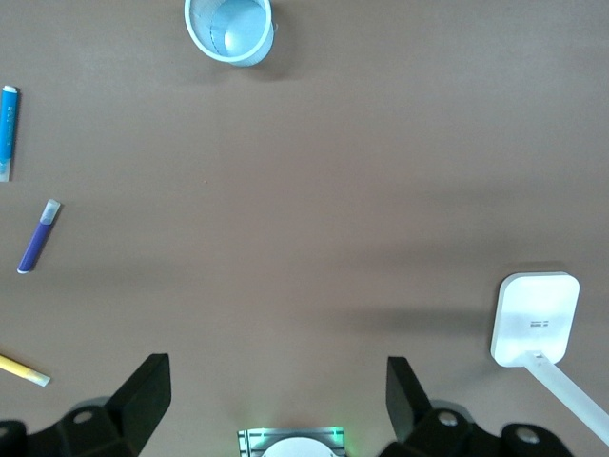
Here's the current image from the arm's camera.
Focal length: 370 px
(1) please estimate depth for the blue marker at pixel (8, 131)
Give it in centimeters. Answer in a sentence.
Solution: Looking through the camera, the blue marker at pixel (8, 131) is about 50.2 cm away.
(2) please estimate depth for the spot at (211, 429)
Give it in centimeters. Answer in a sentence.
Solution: Looking through the camera, the spot at (211, 429) is about 68.0 cm away.
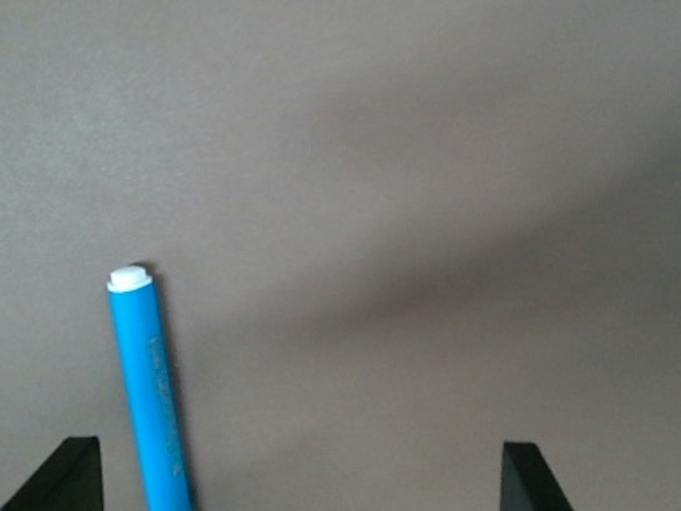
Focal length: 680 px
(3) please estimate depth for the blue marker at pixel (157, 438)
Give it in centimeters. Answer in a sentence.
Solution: Looking through the camera, the blue marker at pixel (157, 438) is about 24.9 cm away.
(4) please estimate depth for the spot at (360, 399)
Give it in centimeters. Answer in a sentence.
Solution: Looking through the camera, the spot at (360, 399) is about 25.3 cm away.
